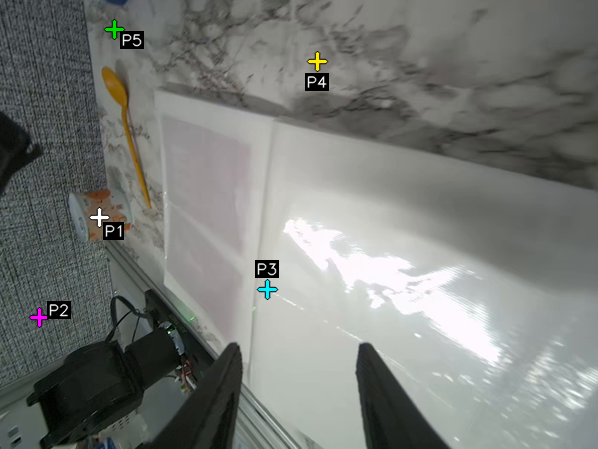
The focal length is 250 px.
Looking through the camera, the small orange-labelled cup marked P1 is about 38.8 cm away.
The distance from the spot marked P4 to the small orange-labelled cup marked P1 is 40.2 cm.
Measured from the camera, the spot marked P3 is 21.8 cm away.
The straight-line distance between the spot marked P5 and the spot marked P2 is 54.8 cm.
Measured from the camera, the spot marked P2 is 52.4 cm away.
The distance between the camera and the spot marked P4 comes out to 16.1 cm.
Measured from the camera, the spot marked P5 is 32.5 cm away.
